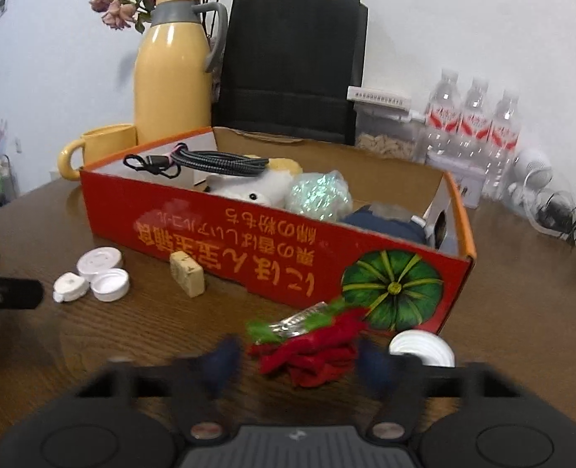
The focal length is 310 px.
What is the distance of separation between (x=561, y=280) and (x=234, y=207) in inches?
15.33

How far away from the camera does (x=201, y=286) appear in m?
0.208

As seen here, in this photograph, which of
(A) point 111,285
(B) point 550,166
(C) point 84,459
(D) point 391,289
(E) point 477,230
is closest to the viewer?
(C) point 84,459

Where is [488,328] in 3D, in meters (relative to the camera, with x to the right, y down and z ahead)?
(0.156, 0.070, 0.196)

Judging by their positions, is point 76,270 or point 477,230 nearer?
point 76,270

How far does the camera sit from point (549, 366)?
157mm

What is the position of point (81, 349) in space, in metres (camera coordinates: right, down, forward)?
(-0.131, 0.068, 0.153)

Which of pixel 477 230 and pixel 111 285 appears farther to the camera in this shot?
pixel 477 230

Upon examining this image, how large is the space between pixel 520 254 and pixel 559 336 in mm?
158

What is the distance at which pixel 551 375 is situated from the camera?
0.149 m

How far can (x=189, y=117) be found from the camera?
466 millimetres

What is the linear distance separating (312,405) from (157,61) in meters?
0.503

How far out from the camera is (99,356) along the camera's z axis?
0.151 meters

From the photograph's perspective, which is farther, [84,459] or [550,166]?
[550,166]

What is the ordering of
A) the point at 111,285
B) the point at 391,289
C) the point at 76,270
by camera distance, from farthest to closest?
the point at 76,270, the point at 111,285, the point at 391,289

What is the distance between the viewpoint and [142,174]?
276mm

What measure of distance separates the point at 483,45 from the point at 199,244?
617 millimetres

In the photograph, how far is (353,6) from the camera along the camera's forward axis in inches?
15.62

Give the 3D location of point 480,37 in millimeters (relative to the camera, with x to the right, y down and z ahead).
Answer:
(361, -395, 424)

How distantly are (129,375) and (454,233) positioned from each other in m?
0.206

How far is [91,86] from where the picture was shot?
786 millimetres

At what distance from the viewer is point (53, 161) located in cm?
100.7

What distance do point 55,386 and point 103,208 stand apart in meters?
0.167
